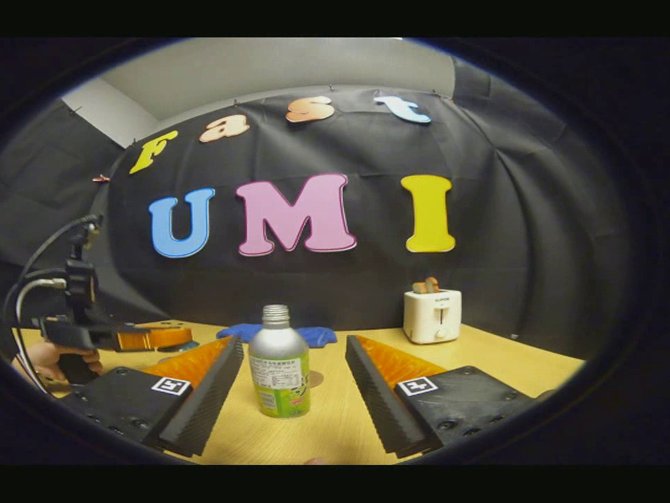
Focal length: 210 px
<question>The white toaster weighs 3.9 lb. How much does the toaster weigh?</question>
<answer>3.9 lb</answer>
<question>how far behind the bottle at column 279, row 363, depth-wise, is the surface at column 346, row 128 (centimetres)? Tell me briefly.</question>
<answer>About 47.2 cm further away.</answer>
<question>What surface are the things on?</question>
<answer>A light wooden table</answer>
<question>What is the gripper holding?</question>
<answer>Nothing, its jaws are open</answer>
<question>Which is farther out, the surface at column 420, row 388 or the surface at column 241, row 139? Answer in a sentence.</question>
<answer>It's the surface at column 241, row 139.</answer>
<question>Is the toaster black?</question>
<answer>No, it's white</answer>
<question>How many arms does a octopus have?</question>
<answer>Eight</answer>
